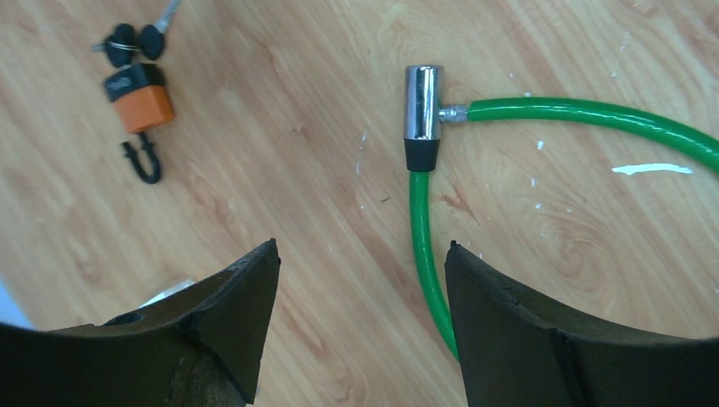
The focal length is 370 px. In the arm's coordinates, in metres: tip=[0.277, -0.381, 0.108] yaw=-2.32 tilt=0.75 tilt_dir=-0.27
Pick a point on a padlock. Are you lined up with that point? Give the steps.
Padlock: pixel (136, 89)
Spot straight below the gripper: (417, 205)
Error right in the picture ~ -0.210 m
Error up in the picture ~ 0.069 m
Picture right, in the arm's axes = (cos(yaw), sin(yaw)) = (cos(-2.32), sin(-2.32)) = (-0.681, -0.732)
Picture up, in the arm's axes = (-sin(yaw), cos(yaw)) = (0.732, -0.681)
Move = error right * picture right + error up * picture up = -0.210 * (-0.681, -0.732) + 0.069 * (0.732, -0.681) = (0.194, 0.107) m
Goal = tip + move = (0.277, -0.381) + (0.194, 0.107) = (0.471, -0.274) m
Distance to move = sqrt(0.194**2 + 0.107**2) = 0.222 m
Lined up (within 0.02 m)? 0.222 >= 0.02, so no
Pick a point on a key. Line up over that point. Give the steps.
Key: pixel (151, 40)
Spot straight below the gripper: (417, 205)
Error right in the picture ~ -0.208 m
Error up in the picture ~ 0.106 m
Picture right, in the arm's axes = (cos(yaw), sin(yaw)) = (cos(-2.32), sin(-2.32)) = (-0.681, -0.732)
Picture up, in the arm's axes = (-sin(yaw), cos(yaw)) = (0.732, -0.681)
Move = error right * picture right + error up * picture up = -0.208 * (-0.681, -0.732) + 0.106 * (0.732, -0.681) = (0.219, 0.080) m
Goal = tip + move = (0.277, -0.381) + (0.219, 0.080) = (0.496, -0.301) m
Distance to move = sqrt(0.219**2 + 0.080**2) = 0.233 m
Lined up before moving (within 0.02 m)? 0.233 >= 0.02, so no
